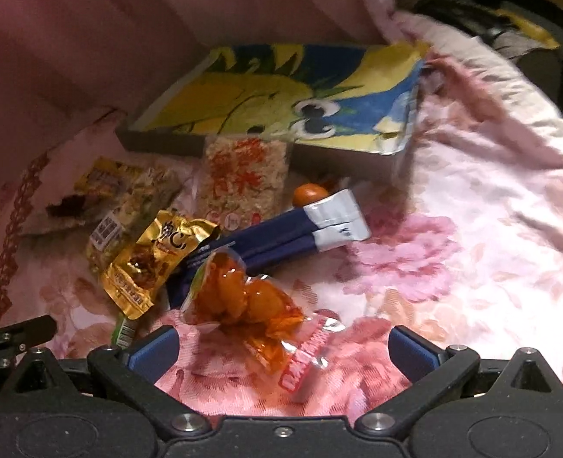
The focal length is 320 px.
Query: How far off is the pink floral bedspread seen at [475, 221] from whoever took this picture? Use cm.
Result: 26.9 centimeters
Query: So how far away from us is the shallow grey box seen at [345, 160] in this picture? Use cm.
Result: 28.0 centimeters
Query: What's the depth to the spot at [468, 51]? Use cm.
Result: 34.2 centimeters
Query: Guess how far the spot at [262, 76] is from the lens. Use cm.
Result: 45.7 centimeters
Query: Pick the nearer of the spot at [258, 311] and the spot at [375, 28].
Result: the spot at [258, 311]
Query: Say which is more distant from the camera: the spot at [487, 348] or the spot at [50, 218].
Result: the spot at [50, 218]
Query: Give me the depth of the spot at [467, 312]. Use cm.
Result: 21.8 centimeters
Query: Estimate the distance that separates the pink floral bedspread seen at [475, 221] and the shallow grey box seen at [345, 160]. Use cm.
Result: 13.8 centimeters
